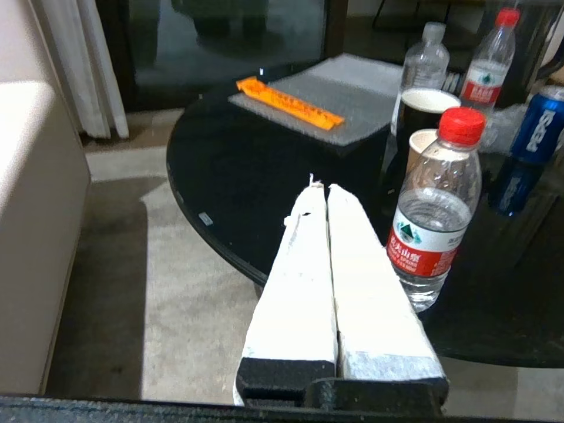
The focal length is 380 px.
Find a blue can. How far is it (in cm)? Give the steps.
Location: (553, 104)
Endpoints: (525, 114), (560, 132)
Size in pixels = √((560 - 525)² + (132 - 114)²) = 39 px
Physical size ≈ 6.0 cm
Depth = focal length · physical size / size in pixels = 380 · 6.0 / 39 = 58.5 cm
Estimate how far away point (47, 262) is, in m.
0.674
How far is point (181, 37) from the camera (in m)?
1.579
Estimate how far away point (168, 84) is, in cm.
169.0
